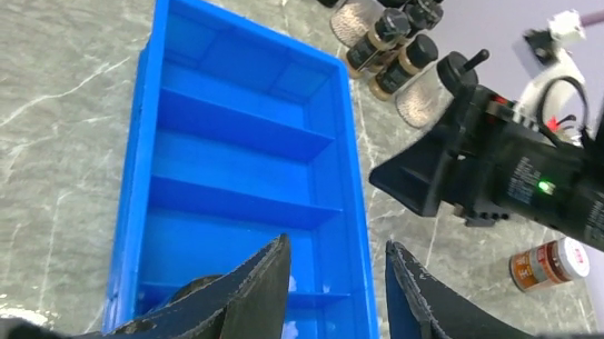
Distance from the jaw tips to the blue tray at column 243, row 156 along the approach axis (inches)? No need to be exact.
9 in along the approach axis.
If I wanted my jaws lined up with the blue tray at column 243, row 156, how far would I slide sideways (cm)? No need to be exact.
Estimate: 11 cm to the left.
